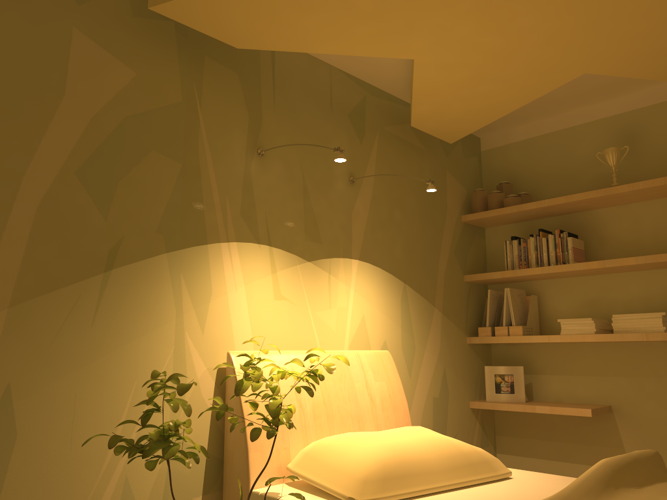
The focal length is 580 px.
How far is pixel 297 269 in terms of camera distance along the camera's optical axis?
2731mm

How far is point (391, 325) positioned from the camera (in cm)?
318

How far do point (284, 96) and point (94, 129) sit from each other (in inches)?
39.2

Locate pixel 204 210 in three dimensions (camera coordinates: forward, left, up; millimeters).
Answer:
(2400, 537, 164)

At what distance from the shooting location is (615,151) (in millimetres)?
3323

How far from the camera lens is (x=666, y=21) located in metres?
2.25

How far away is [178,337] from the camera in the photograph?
224 cm

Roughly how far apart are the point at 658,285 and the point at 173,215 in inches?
104

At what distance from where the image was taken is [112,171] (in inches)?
84.0

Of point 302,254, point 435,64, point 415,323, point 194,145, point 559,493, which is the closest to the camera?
point 559,493

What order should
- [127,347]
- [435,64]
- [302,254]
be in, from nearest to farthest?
1. [127,347]
2. [435,64]
3. [302,254]

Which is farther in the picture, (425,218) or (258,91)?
(425,218)

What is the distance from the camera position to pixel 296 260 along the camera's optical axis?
8.96 feet

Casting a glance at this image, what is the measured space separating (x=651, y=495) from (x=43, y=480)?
1.96m

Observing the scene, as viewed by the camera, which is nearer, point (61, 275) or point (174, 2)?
point (61, 275)

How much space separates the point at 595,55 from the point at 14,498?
276 cm

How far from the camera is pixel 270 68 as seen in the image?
2771 mm

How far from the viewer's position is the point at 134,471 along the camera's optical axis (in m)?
2.05

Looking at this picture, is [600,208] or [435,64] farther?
[600,208]

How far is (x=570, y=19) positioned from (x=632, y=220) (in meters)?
1.58

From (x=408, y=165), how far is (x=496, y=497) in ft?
6.61

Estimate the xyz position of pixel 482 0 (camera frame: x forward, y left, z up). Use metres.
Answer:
(2.12, -0.55, 0.91)

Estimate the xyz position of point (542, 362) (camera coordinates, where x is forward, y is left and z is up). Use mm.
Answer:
(3642, -1320, -713)
